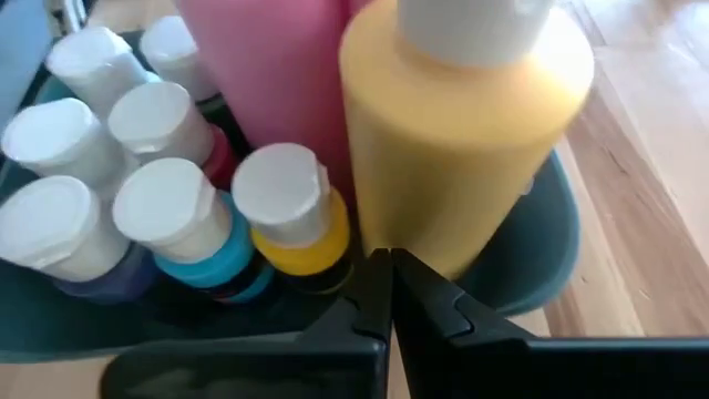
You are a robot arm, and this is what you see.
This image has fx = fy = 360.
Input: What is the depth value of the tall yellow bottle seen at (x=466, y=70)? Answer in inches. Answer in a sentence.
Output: The depth is 2.5 in.
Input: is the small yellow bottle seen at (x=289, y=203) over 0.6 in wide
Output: yes
